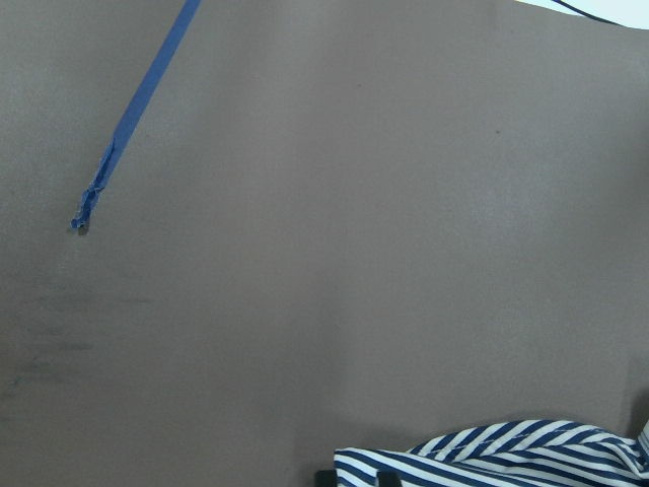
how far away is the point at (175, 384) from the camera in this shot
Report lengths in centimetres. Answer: 21.5 cm
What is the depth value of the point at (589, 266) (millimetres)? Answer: 259 mm
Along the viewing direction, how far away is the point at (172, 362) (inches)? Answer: 8.6 in
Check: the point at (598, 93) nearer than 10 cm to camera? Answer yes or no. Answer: No
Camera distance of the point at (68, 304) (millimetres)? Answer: 225 mm
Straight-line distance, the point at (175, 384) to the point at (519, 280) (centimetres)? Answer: 18.1 cm
